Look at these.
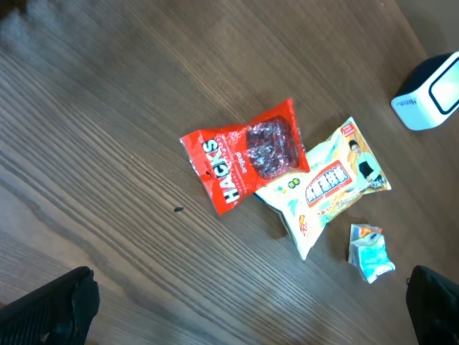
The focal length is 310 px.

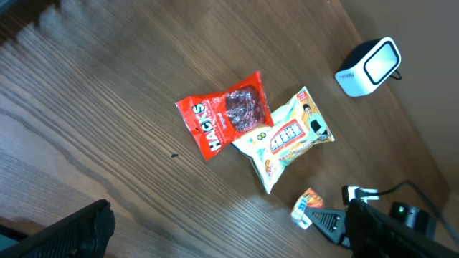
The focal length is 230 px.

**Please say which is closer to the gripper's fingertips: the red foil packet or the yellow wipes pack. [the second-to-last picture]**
the red foil packet

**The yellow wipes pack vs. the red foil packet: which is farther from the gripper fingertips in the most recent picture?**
the yellow wipes pack

